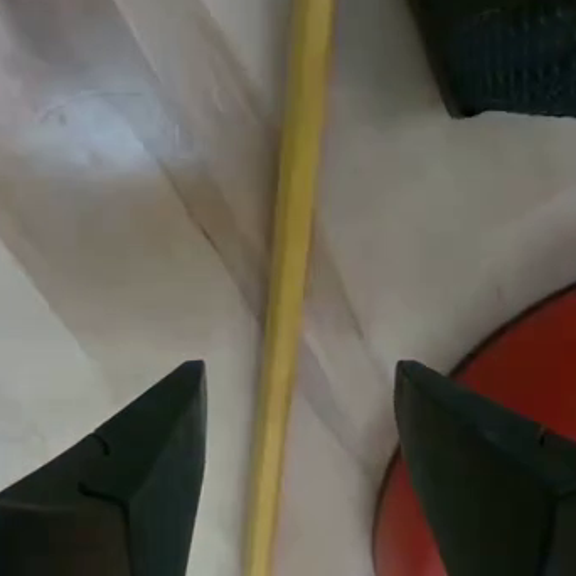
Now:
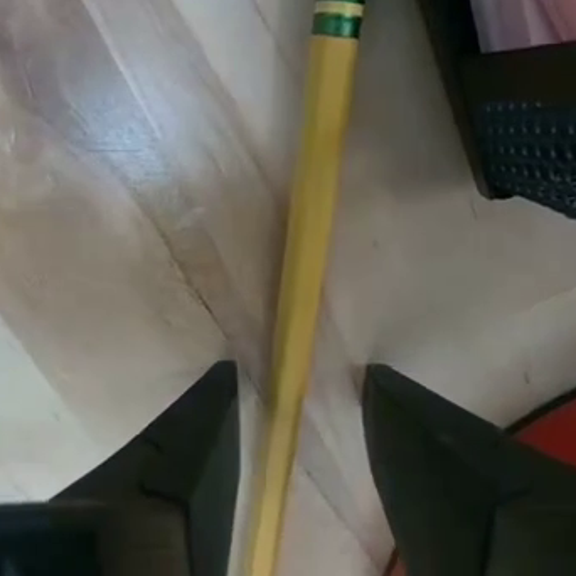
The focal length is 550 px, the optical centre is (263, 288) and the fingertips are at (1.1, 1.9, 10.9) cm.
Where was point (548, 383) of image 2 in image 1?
[517, 296]
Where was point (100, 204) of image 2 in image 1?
[105, 144]
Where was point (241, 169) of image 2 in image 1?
[236, 106]
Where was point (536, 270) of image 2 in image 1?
[504, 188]
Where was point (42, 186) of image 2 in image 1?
[51, 129]
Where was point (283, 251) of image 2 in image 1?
[276, 181]
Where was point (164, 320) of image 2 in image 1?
[170, 253]
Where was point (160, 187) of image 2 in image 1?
[162, 126]
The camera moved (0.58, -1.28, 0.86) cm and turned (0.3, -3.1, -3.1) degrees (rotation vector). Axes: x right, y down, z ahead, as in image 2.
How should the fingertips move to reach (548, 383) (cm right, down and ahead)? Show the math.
In image 1: (517, 296)
Lens distortion: small
Corrected for the turn = (517, 296) rotated by (-0.3, 3.1, 3.1) degrees = (553, 314)
Shift in y = 314 − 383 = -69 px
Pixels from centre = 314 − 288 = 26 px
Depth = (focal length × move down − pixels from centre × move ahead) / shift = (550 × (-1.28) − 26 × 0.86) / (-69) = (-704 − 22.36) / (-69) = -726.36 / (-69) = 10.5 cm
Right of the camera = (x − centre x) × depth / focal length = (548 − 263) × 10.5 / 550 = 5.4 cm
Down from the camera = (y − centre y) × depth / focal length = (383 − 288) × 10.5 / 550 = 1.8 cm
Offset = (right, down, depth) − fingertips = (5.4, 1.8, 10.5) − (1.1, 1.9, 10.9) = (4.3, -0.1, -0.4) cm
Between the fingers? maybe
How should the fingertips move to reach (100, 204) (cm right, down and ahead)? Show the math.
In image 1: (105, 144)
Lens distortion: small
Corrected for the turn = (105, 144) rotated by (-0.3, 3.1, 3.1) degrees = (145, 142)
Shift in y = 142 − 204 = -62 px
Pixels from centre = 142 − 288 = -146 px
Depth = (focal length × move down − pixels from centre × move ahead) / shift = (550 × (-1.28) − (-146) × 0.86) / (-62) = (-704 − (-125.56)) / (-62) = -578.44 / (-62) = 9.3 cm
Right of the camera = (x − centre x) × depth / focal length = (100 − 263) × 9.3 / 550 = -2.8 cm
Down from the camera = (y − centre y) × depth / focal length = (204 − 288) × 9.3 / 550 = -1.4 cm
Offset = (right, down, depth) − fingertips = (-2.8, -1.4, 9.3) − (1.1, 1.9, 10.9) = (-3.9, -3.3, -1.6) cm
Between the fingers? no
